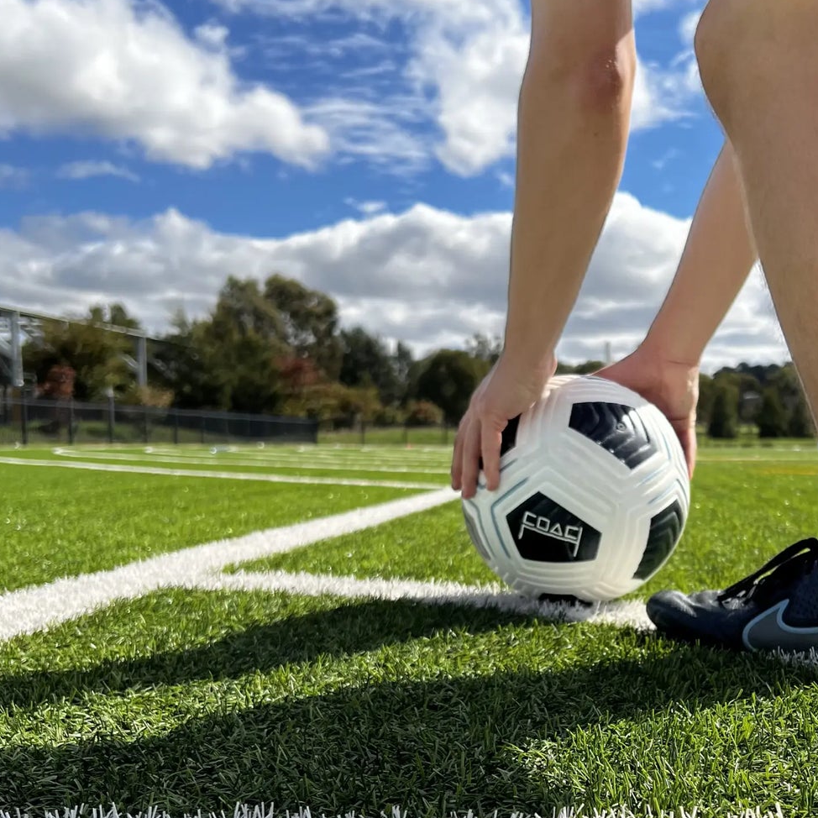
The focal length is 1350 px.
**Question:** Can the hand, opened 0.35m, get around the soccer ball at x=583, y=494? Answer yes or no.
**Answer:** Yes

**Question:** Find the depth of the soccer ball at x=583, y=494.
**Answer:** Approximately 1.28m

